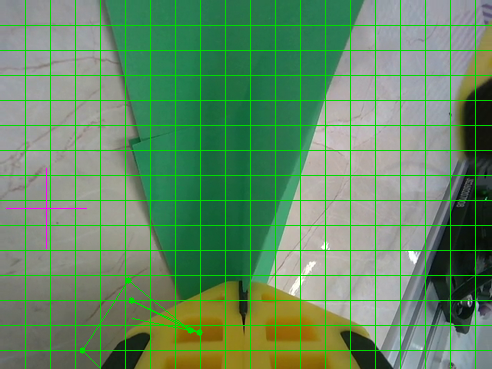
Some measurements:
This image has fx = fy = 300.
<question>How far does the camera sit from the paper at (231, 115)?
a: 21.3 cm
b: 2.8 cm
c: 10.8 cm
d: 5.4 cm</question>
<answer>c</answer>
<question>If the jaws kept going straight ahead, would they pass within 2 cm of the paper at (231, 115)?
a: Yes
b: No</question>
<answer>b</answer>
